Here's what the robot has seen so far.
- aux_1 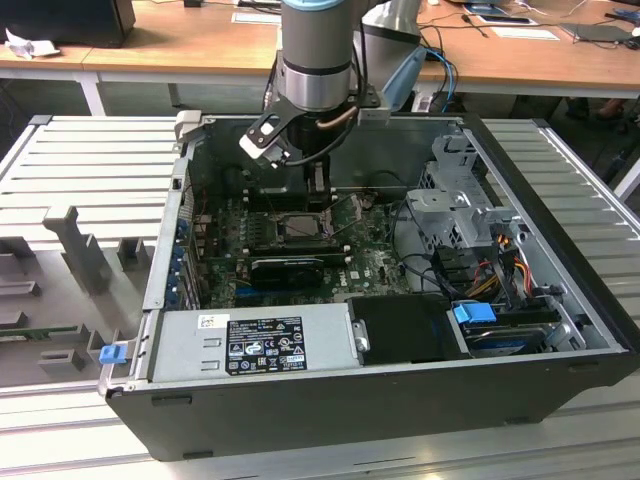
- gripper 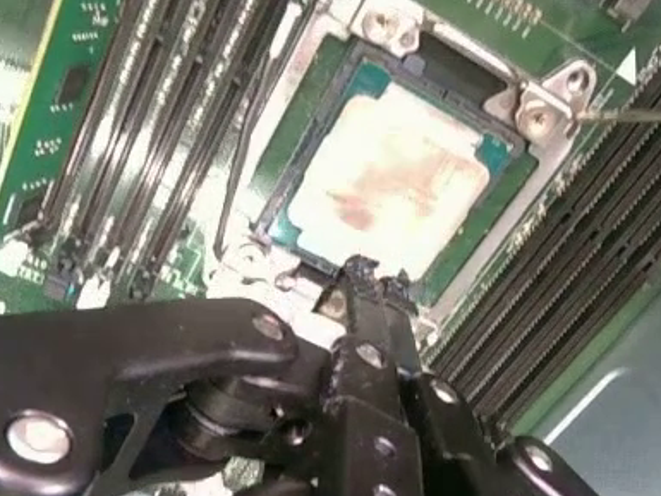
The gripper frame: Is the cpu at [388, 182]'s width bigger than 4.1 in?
no
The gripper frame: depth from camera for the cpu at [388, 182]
It's roughly 7.0 in from the lens.
